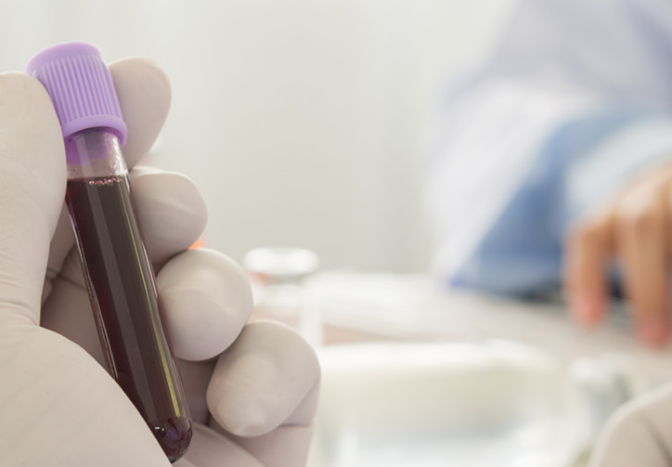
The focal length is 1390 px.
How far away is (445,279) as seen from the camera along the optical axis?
95 cm

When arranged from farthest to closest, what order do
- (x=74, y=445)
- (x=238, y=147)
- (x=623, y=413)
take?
(x=238, y=147) > (x=623, y=413) > (x=74, y=445)

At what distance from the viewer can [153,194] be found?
34 centimetres

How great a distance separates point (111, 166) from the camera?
324mm

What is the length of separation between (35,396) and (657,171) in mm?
693

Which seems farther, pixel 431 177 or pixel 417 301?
pixel 431 177

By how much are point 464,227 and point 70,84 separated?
0.69 meters

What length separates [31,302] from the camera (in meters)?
0.29

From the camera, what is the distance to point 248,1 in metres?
1.69

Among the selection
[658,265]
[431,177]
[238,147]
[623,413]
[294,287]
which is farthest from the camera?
[238,147]

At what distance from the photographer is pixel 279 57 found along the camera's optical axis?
1.73 meters

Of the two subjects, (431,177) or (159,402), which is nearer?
(159,402)

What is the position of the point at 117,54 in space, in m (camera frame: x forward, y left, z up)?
(1.58, 0.24, 0.20)

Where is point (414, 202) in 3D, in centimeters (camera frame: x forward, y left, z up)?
(184, -10, 4)

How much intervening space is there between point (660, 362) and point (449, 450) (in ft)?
0.54

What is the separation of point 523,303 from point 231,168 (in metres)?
0.88

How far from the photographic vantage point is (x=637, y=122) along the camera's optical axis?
3.28ft

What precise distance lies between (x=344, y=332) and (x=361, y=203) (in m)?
1.02

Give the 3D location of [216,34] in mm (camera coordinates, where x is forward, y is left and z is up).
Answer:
(1682, 142, 235)

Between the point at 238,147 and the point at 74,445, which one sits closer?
the point at 74,445

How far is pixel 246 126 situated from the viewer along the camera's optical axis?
5.68 feet

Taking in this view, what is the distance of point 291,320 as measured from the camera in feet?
2.16

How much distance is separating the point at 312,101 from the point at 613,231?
941 mm
